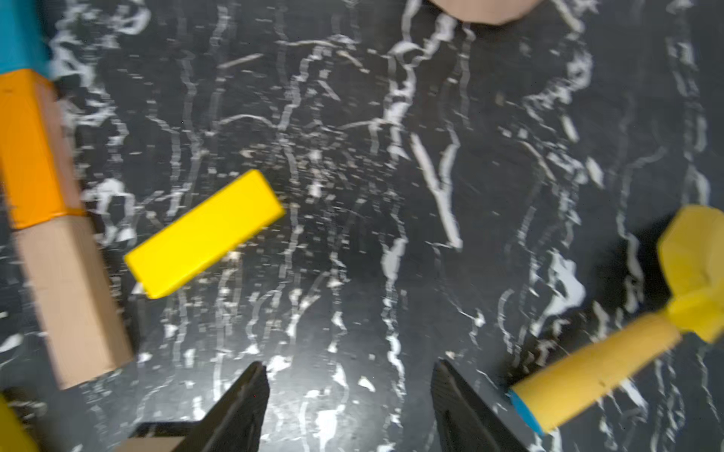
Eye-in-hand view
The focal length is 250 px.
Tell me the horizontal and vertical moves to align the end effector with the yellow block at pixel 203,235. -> left by 3.5 inches, then up by 0.7 inches
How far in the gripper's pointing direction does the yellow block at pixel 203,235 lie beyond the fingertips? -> 2.8 inches
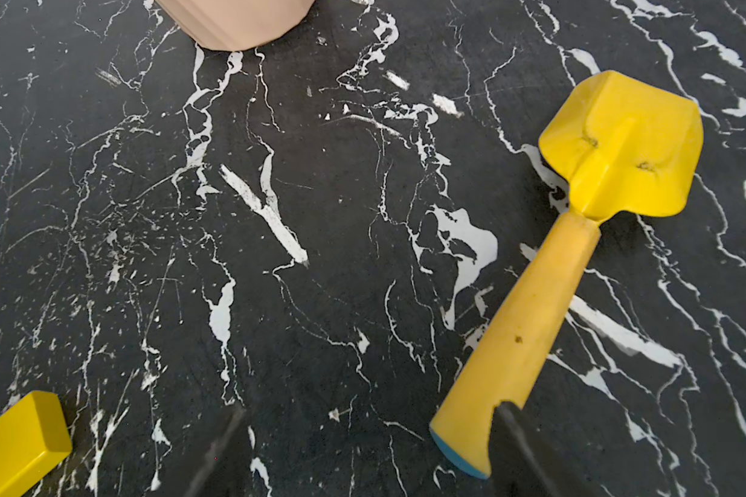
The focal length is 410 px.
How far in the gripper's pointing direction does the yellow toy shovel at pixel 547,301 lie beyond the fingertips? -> 2.4 inches
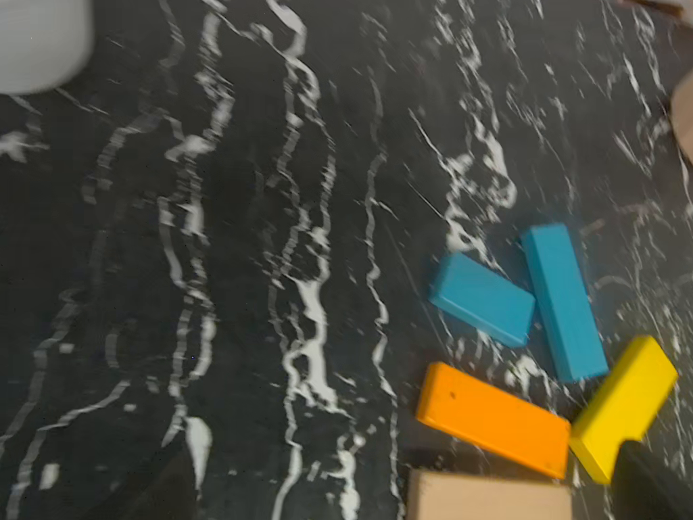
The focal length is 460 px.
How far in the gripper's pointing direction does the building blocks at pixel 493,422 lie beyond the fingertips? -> 4.2 inches
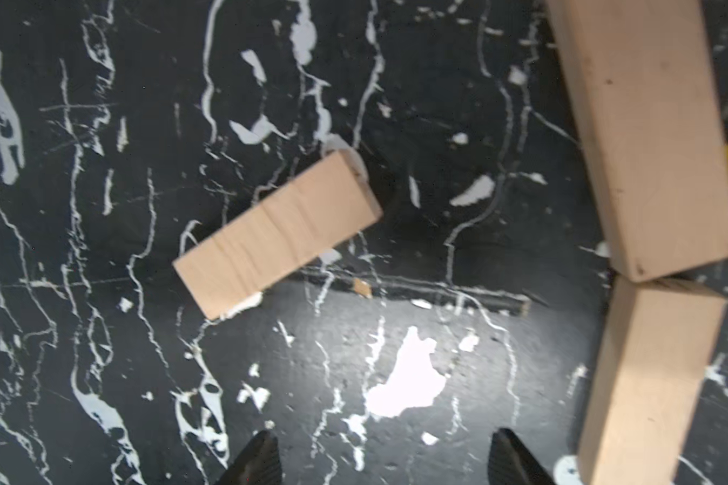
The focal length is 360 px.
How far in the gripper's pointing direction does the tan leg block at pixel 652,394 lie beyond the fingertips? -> 0.9 inches
